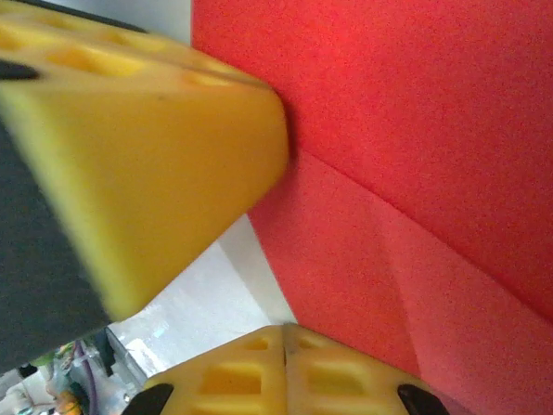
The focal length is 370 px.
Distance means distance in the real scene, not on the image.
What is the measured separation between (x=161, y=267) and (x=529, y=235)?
0.049 m

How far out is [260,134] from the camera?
0.060 m

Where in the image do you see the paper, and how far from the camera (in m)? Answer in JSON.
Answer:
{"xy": [431, 130], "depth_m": 0.048}

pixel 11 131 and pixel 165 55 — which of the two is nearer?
pixel 11 131

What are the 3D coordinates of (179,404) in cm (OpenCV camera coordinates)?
(-1.6, 3.2, 5.8)

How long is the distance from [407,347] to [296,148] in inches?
1.63

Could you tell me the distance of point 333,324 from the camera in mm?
78

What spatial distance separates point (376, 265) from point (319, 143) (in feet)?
0.077

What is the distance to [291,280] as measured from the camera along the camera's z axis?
83 mm

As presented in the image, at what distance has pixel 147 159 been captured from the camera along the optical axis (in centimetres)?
4.7

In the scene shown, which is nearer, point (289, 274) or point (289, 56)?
point (289, 56)

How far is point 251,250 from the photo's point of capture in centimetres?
9.2

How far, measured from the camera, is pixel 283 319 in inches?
3.66

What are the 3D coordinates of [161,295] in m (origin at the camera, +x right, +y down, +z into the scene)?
(-0.050, 0.039, 0.159)

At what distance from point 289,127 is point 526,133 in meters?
0.037

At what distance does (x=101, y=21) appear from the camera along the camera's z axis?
0.079 m

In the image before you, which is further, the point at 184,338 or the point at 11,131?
the point at 184,338

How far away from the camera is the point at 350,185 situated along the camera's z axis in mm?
61
